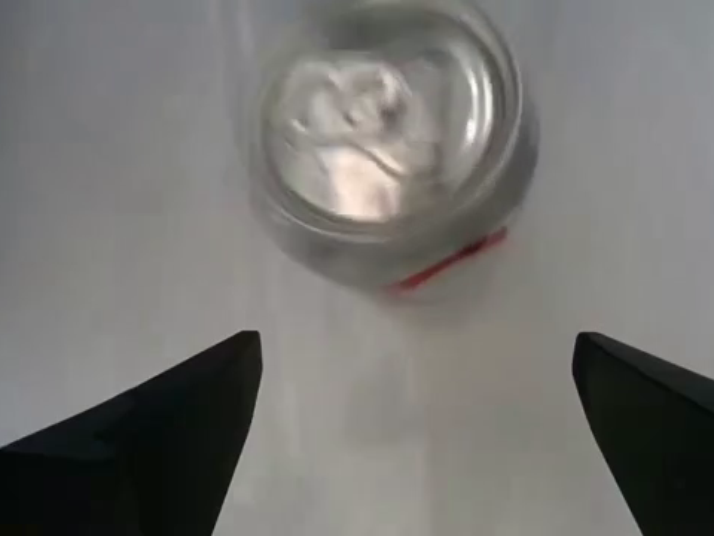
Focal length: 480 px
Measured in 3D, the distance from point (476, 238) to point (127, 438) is 17.7 centimetres.
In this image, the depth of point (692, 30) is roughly 21.1 centimetres.
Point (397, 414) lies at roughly 20.7 centimetres from the camera.
